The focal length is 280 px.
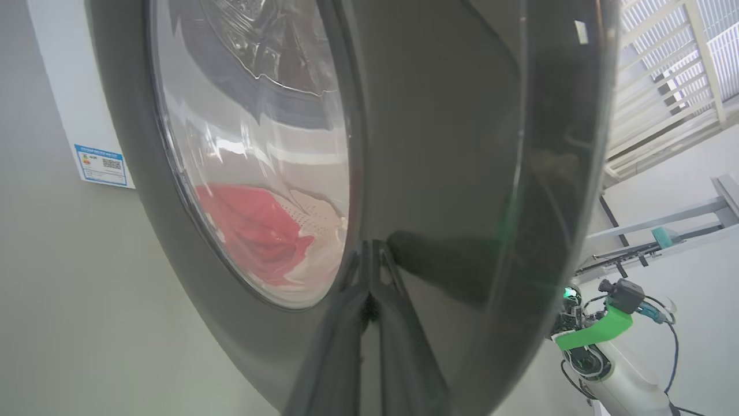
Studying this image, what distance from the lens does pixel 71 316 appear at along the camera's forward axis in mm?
465

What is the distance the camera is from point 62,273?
0.489 meters

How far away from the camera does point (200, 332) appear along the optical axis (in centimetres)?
56.4

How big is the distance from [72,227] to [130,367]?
0.981 ft

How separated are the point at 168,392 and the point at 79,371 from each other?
144mm

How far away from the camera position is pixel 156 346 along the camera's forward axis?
51.1 cm

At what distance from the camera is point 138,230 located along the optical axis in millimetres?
598

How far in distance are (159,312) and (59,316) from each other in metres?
0.152

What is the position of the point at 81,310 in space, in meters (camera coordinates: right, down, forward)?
(-0.521, 0.196, 0.478)

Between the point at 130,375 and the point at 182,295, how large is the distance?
0.157 m

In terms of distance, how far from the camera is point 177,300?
1.873 feet

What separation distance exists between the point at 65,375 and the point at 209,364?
8.67 inches

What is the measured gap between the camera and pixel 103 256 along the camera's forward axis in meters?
0.539

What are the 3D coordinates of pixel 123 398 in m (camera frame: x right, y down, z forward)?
(-0.416, 0.332, 0.446)

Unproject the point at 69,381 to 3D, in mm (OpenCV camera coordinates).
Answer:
(-489, 292, 420)

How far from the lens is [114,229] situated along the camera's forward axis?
56.7cm

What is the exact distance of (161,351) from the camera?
51.3cm
